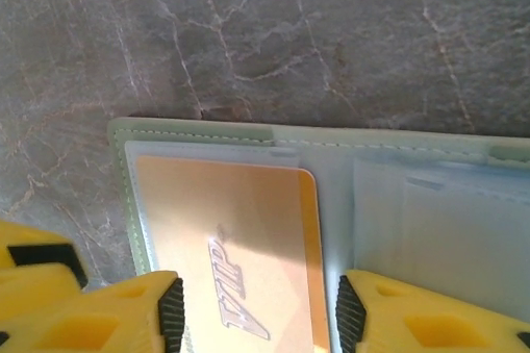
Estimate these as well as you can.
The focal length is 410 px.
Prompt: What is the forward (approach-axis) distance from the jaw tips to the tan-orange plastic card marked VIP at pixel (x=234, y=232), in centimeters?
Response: around 1.6 centimeters

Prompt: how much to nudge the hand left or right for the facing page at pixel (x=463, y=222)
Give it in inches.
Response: 1.5 inches to the right

